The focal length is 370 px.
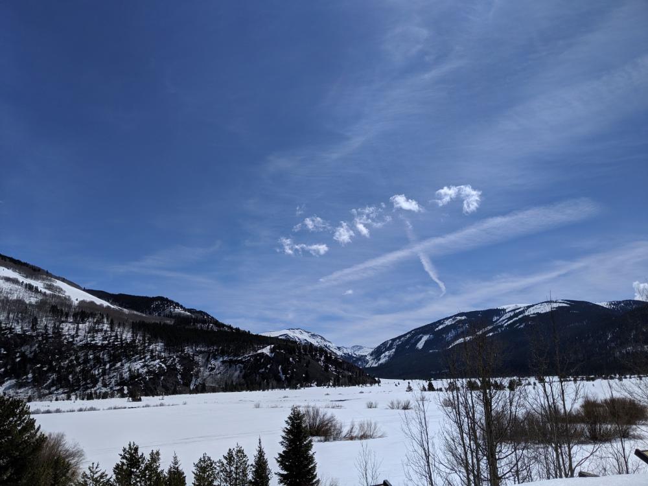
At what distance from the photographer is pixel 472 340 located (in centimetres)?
1261

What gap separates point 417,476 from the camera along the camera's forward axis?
19.9 meters

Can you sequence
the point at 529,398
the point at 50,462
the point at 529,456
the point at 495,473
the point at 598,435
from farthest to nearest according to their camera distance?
the point at 529,398 > the point at 598,435 > the point at 529,456 > the point at 50,462 > the point at 495,473

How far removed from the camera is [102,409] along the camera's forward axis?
4969 centimetres

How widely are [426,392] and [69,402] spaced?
62326 millimetres

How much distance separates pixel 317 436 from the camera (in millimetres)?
29094

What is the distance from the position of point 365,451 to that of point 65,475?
15.9 m

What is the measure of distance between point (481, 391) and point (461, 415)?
9.23 ft

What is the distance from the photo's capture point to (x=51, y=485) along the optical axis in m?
12.0

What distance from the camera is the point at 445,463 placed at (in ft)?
71.3

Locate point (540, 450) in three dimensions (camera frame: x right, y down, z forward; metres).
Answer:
(12.37, 11.89, 21.06)

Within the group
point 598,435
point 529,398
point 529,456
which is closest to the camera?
point 529,456

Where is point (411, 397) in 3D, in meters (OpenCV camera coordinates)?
(12.11, 21.48, 51.12)

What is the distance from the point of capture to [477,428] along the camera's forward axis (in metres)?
16.6

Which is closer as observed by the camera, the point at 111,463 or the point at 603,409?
the point at 111,463

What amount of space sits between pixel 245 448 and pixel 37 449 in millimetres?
13901

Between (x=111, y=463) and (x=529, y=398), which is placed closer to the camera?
(x=111, y=463)

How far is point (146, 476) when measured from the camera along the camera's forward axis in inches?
539

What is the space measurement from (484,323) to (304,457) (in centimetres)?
1013

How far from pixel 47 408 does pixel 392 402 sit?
52025 mm

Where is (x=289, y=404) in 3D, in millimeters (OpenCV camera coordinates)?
(-4904, 22776, 52031)

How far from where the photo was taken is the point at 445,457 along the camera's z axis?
20.9 meters

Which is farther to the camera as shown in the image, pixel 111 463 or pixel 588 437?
pixel 588 437
